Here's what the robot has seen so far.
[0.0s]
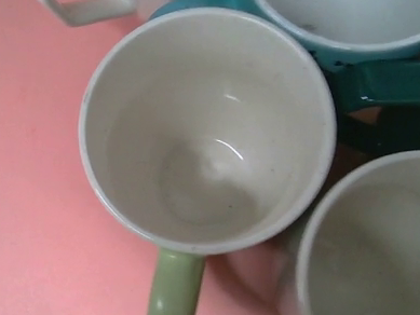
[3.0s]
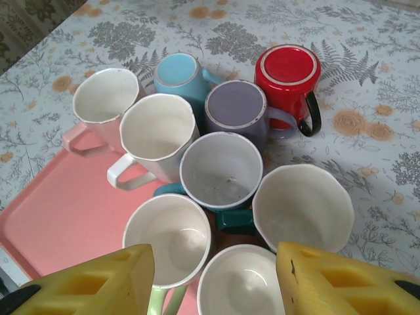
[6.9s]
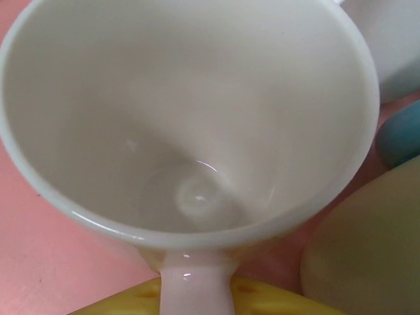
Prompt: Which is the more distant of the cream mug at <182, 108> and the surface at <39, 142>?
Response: cream mug at <182, 108>

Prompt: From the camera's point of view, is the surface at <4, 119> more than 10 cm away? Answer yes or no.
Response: no

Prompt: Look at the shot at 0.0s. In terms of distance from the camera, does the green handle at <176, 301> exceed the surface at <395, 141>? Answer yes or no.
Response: no

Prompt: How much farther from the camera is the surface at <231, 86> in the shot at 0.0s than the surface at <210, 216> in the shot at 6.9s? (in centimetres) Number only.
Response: 3.3

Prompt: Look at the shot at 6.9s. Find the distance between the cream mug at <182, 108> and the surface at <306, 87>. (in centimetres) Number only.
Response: 5.2

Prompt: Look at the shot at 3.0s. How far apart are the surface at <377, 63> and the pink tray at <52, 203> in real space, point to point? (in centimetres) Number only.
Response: 54.9

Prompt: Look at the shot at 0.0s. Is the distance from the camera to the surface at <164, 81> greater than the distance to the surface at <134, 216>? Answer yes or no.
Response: yes

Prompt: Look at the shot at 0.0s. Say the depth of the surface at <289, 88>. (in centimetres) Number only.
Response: 15.4

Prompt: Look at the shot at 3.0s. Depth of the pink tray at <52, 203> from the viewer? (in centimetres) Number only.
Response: 37.2

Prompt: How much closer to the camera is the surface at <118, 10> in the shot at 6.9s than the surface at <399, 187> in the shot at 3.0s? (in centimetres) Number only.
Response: 23.1

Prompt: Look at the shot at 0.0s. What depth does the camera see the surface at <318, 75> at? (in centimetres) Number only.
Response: 14.3

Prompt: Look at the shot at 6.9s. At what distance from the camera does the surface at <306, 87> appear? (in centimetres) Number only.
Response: 9.6

